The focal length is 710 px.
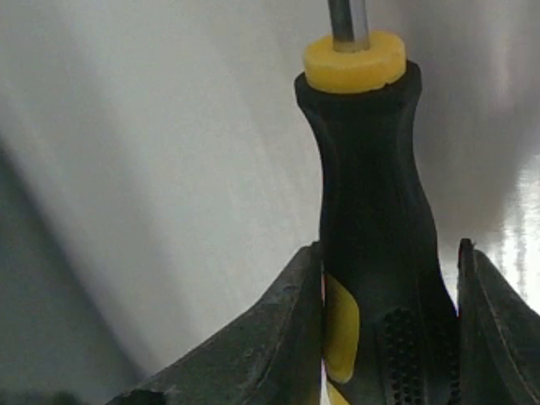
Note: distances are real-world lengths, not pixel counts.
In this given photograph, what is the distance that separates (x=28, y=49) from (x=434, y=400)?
0.120 meters

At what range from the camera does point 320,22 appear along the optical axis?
134 millimetres

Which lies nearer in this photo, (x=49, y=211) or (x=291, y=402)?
(x=291, y=402)

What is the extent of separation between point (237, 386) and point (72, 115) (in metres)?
0.120

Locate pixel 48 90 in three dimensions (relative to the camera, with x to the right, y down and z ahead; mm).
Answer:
(-52, -27, 181)

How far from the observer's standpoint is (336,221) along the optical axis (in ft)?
0.410

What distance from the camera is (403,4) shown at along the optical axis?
0.124m

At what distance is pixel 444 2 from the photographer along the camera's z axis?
0.120m

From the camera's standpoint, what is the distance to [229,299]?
0.706ft

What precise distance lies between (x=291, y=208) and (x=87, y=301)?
95 mm

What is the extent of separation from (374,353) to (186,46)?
7.4cm

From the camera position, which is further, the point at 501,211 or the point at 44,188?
the point at 44,188

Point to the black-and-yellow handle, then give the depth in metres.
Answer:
(377,280), 0.126 metres

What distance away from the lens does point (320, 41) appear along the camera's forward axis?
118mm

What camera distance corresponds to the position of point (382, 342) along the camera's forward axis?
0.130 m

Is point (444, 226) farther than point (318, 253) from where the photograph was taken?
Yes

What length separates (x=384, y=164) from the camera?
118mm

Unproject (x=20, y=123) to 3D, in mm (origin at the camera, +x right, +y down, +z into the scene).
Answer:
(-62, -21, 194)
